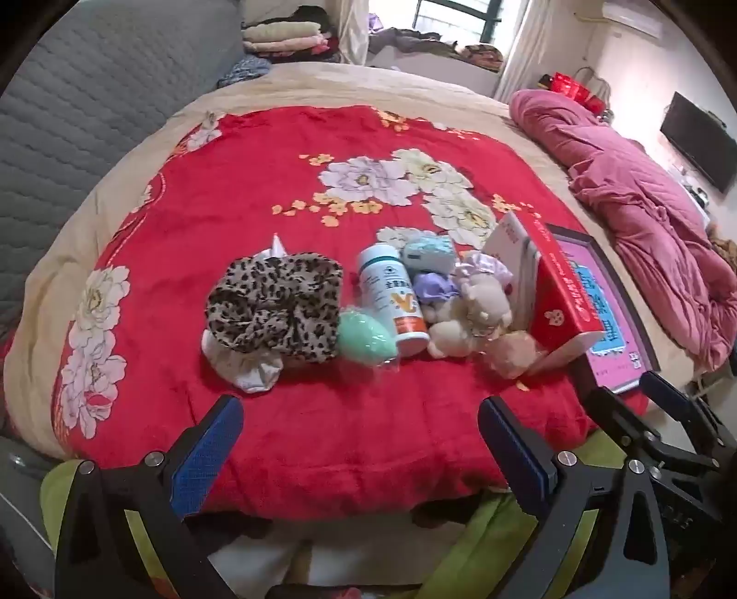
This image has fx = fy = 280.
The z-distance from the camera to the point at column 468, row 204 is 43cm.
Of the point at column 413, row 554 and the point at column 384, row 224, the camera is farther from the point at column 413, row 554.
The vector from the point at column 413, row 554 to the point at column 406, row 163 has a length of 87cm.
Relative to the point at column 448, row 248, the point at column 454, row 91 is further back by 86cm.
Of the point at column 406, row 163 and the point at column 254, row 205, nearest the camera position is the point at column 254, row 205.
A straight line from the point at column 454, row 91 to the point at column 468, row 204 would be 129cm long.
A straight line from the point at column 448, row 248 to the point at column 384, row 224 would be 12cm long.
